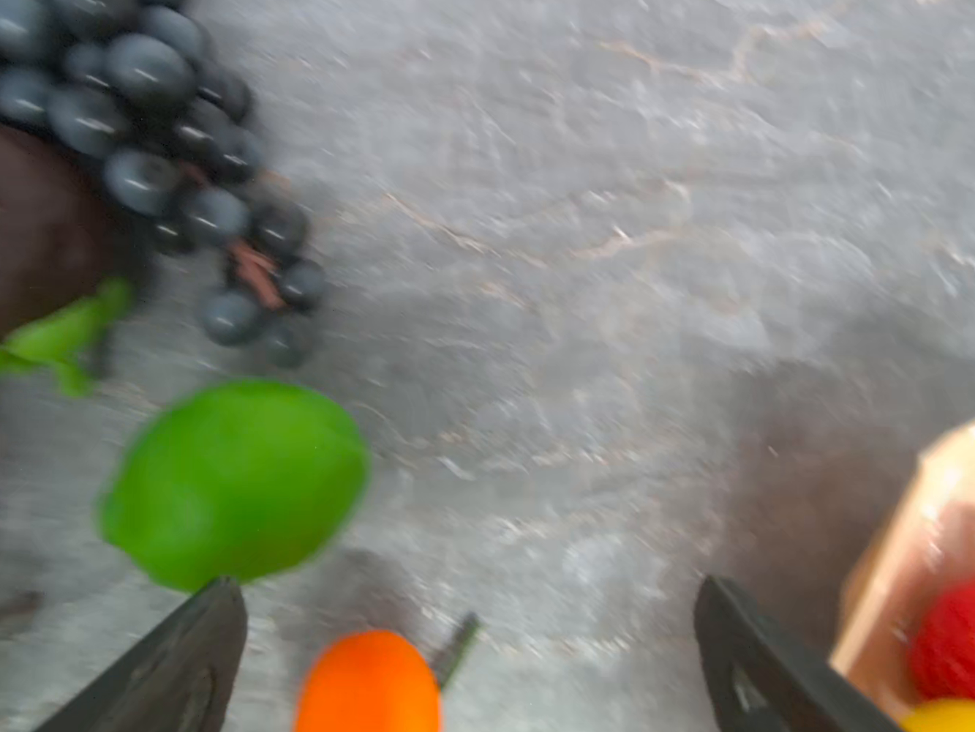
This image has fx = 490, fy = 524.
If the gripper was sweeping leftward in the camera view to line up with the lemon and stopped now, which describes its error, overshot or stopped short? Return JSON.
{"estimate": "overshot"}
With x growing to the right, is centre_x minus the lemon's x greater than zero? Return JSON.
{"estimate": "no"}
